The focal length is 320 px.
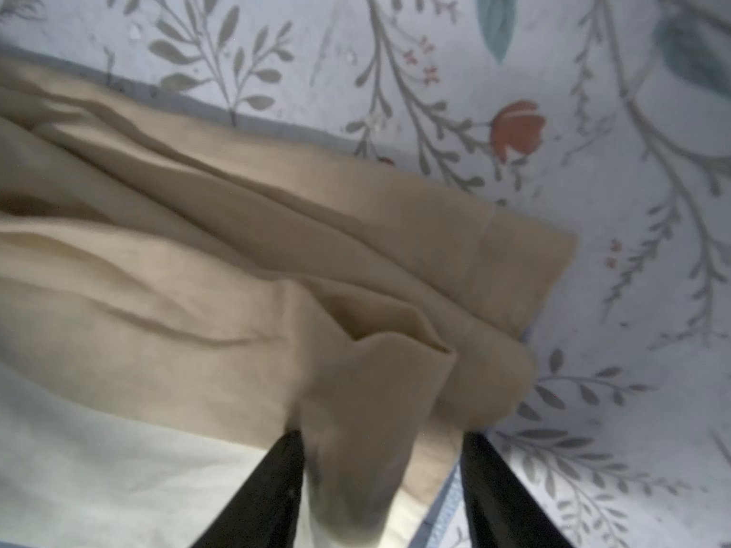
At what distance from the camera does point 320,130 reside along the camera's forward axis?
0.263ft

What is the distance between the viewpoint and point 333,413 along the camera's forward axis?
8.8 cm

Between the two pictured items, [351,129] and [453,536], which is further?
[453,536]

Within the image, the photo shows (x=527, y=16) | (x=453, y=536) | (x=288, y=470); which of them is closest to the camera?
(x=527, y=16)

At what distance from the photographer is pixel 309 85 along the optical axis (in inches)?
3.07

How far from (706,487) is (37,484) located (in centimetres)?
21.5

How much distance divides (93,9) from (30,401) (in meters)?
0.115

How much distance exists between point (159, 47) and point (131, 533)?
6.12 inches

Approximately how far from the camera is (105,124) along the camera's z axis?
0.089 metres

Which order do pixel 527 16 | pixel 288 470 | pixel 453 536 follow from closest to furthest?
pixel 527 16, pixel 288 470, pixel 453 536

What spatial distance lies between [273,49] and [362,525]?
121 millimetres

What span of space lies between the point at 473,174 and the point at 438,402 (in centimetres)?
5.6

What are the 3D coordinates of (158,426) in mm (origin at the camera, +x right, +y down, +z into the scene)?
(-66, 46, 109)

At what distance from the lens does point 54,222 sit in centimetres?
8.8

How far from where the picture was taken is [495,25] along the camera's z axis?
0.065 m

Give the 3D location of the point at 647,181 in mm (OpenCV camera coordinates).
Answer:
(61, -19, 65)

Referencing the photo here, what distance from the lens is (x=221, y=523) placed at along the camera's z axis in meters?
0.065

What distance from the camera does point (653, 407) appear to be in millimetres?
77

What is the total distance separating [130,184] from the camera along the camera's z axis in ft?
0.299

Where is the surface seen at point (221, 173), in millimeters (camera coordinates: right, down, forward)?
(-37, -24, 86)

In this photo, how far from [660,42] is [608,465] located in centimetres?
9.5

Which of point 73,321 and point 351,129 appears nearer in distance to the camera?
point 351,129
